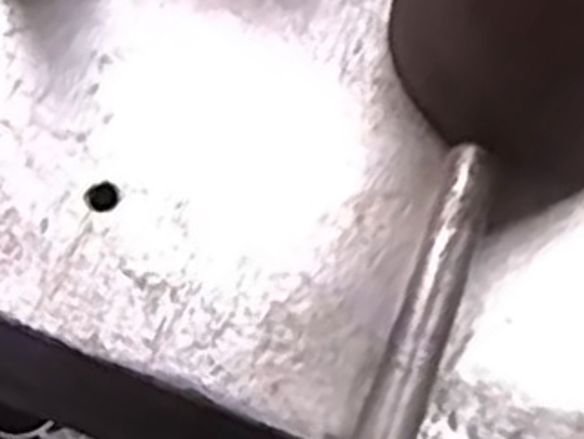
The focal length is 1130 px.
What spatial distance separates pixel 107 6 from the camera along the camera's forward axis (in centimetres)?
49.7

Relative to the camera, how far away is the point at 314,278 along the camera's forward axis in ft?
1.477

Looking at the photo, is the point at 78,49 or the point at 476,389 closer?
the point at 476,389

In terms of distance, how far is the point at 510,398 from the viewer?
43.0 centimetres

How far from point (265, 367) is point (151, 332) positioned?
0.150 feet

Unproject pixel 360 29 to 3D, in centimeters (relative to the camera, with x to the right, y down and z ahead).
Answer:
(2.8, -8.0, 49.9)

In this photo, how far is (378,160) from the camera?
0.472m

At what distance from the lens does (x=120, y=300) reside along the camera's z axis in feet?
1.428

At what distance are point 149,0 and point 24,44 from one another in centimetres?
5.8

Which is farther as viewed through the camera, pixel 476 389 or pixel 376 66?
pixel 376 66

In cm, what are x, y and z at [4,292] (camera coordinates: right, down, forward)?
(-11.2, 2.8, 43.2)

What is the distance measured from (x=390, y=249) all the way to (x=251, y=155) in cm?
6.9

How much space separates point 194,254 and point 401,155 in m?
0.095

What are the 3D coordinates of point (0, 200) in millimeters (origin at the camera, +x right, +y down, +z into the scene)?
(-118, -8, 451)

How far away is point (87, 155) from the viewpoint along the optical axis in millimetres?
462

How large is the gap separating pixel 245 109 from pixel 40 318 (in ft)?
0.409

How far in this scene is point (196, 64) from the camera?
48.5 centimetres

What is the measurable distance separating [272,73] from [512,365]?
15.6 centimetres

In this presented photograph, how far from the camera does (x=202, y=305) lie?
17.29 inches

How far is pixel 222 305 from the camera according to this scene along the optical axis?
17.34 inches

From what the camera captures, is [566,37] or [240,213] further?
[240,213]
